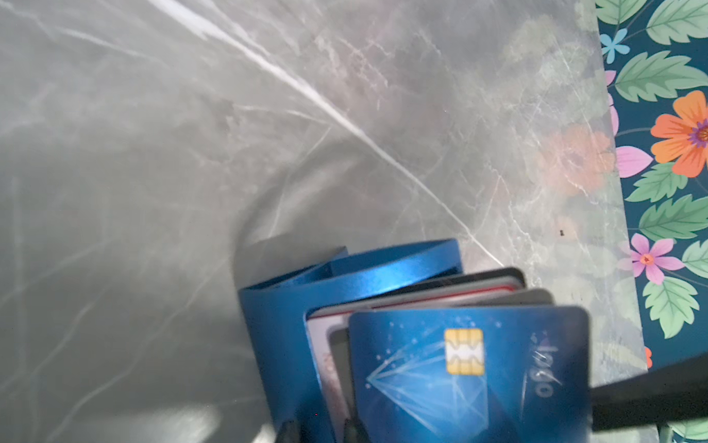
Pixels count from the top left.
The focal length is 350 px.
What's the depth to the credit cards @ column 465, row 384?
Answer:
Roughly 7.7 cm.
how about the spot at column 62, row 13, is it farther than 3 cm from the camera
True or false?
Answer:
true
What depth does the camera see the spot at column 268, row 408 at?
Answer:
9.7 cm.
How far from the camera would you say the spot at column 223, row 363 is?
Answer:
About 9.0 cm from the camera.
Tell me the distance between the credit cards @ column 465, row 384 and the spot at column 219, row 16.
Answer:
Somewhere around 11.2 cm.
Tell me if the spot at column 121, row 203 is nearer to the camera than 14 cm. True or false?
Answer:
true
